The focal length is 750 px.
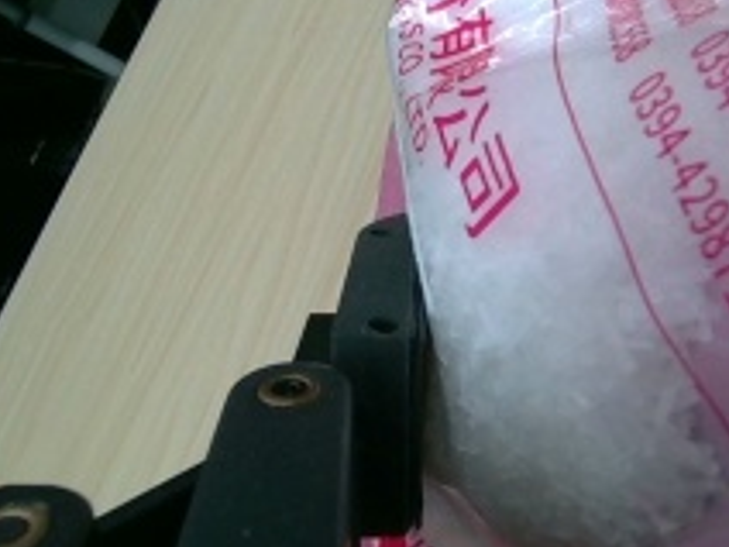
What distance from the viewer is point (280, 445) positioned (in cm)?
6.6

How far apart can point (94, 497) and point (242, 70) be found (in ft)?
0.711

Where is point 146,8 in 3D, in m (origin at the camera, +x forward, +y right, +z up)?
(1.669, -0.462, 0.570)

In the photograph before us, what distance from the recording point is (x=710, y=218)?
58 mm

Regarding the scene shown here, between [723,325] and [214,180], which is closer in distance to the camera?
[723,325]

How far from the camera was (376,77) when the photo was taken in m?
0.311

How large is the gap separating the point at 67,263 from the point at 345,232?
0.764ft

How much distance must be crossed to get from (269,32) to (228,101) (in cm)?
4.0

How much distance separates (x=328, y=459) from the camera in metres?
0.064

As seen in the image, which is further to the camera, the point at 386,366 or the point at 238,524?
the point at 386,366

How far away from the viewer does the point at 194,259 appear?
36.2 cm

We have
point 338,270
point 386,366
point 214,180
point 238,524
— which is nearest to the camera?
point 238,524

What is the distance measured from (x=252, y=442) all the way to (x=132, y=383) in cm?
31.5

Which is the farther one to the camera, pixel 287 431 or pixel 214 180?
pixel 214 180

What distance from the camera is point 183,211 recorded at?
0.384m

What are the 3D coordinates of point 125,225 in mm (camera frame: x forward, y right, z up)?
(421, -127, 26)

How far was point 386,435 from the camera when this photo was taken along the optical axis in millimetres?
78

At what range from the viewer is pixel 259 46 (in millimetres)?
387

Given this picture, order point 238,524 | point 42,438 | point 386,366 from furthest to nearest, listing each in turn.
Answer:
point 42,438
point 386,366
point 238,524

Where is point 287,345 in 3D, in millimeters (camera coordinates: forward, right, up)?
(294, -29, -28)

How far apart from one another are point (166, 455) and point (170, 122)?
0.191 m

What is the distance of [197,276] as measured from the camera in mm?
355
